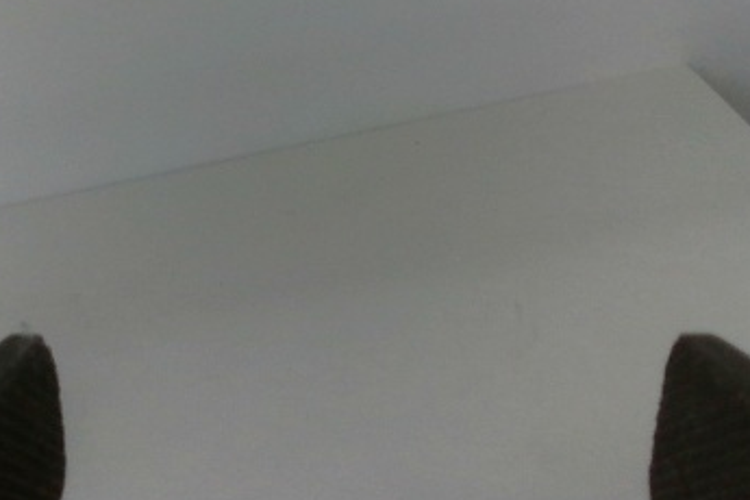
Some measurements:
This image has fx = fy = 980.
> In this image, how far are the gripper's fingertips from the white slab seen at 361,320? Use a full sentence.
The white slab seen at 361,320 lies roughly 13.4 in from the fingertips.
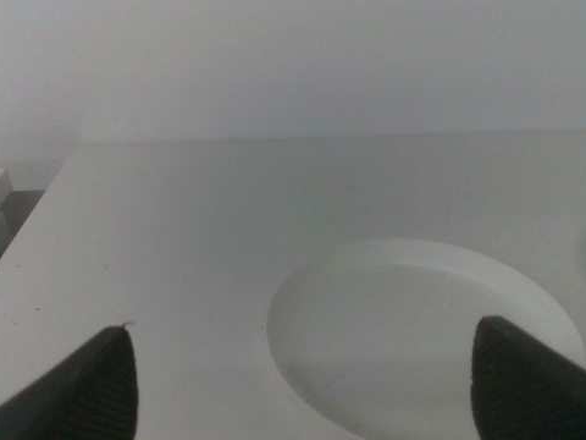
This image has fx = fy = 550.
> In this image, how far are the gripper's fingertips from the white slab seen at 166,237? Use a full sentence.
The white slab seen at 166,237 lies roughly 14.4 in from the fingertips.
